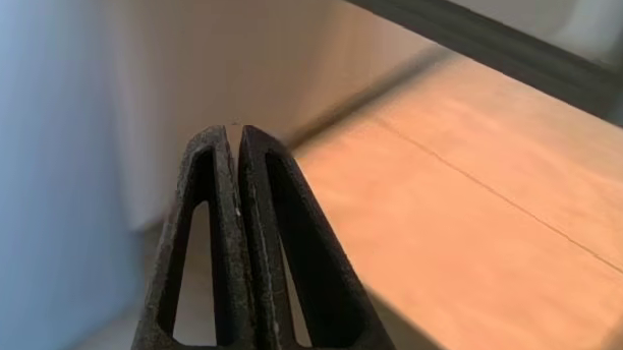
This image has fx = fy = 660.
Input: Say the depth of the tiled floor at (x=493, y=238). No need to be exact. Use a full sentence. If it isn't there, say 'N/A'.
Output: The tiled floor at (x=493, y=238) sits 1.4 m from the camera.
